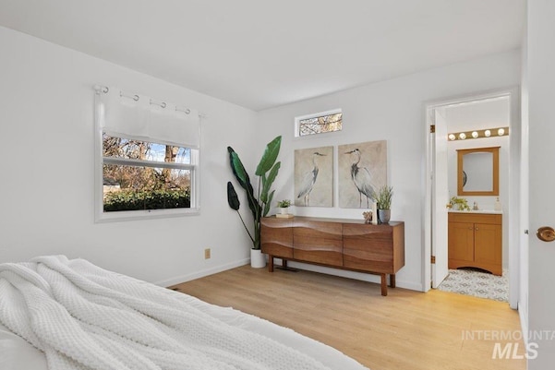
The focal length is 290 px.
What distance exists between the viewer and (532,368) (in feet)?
4.17

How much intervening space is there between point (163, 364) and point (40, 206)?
2.42 metres

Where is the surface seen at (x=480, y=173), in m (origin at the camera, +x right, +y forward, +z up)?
(3.23, 4.50, 0.19)

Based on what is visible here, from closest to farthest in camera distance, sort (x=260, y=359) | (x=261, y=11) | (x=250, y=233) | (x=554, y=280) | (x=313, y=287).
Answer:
1. (x=260, y=359)
2. (x=554, y=280)
3. (x=261, y=11)
4. (x=313, y=287)
5. (x=250, y=233)

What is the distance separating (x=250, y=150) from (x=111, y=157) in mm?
2102

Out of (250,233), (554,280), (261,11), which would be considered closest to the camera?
(554,280)

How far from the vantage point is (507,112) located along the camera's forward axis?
13.3 ft

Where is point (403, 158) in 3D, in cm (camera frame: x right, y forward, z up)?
(147, 332, 31)

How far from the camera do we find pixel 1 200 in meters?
2.25

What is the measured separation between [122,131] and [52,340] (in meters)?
2.52

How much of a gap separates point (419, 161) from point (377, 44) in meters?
1.35

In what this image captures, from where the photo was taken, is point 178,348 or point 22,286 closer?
point 178,348

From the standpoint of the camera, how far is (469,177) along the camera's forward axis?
4581 millimetres

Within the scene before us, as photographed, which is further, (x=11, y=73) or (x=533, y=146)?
(x=11, y=73)

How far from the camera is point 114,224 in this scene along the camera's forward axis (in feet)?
9.61

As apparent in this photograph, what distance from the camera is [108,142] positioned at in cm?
296

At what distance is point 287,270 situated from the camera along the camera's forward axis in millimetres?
3987

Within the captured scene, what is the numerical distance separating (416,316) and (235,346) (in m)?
2.27

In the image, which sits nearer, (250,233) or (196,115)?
(196,115)

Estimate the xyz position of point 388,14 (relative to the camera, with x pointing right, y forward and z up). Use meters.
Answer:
(0.84, 2.18, 1.30)

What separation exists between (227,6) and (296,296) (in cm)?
271

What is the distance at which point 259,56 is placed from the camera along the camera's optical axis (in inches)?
112

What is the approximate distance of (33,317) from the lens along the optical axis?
950 millimetres
